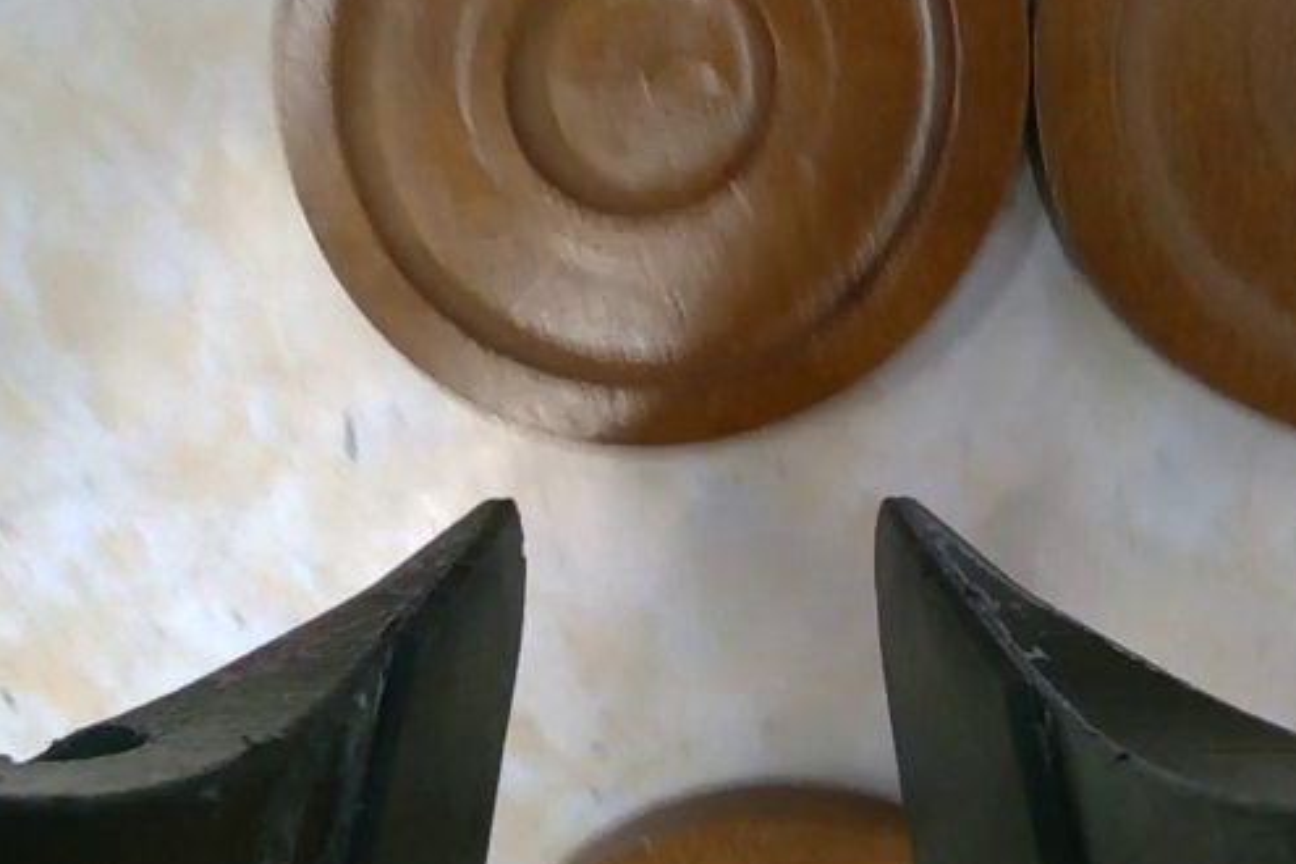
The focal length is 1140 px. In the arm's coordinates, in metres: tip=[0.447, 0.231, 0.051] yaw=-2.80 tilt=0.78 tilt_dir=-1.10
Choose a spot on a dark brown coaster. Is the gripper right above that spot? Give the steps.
Dark brown coaster: pixel (655, 32)
Spot straight below the gripper: (724, 478)
Offset right in the picture ≈ -0.010 m
Offset up in the picture ≈ 0.067 m
Picture right, in the arm's axes = (cos(yaw), sin(yaw)) = (cos(-2.80), sin(-2.80)) = (-0.942, -0.335)
Picture up, in the arm's axes = (-sin(yaw), cos(yaw)) = (0.335, -0.942)
Move = offset right × picture right + offset up × picture up = -0.010 × (-0.942, -0.335) + 0.067 × (0.335, -0.942) = (0.032, -0.060) m
Target = tip + move = (0.447, 0.231) + (0.032, -0.060) = (0.479, 0.171) m
Length of the move = √(0.032² + (-0.060)²) = 0.068 m
Lined up (within 0.02 m)? 0.068 ≥ 0.02, so no
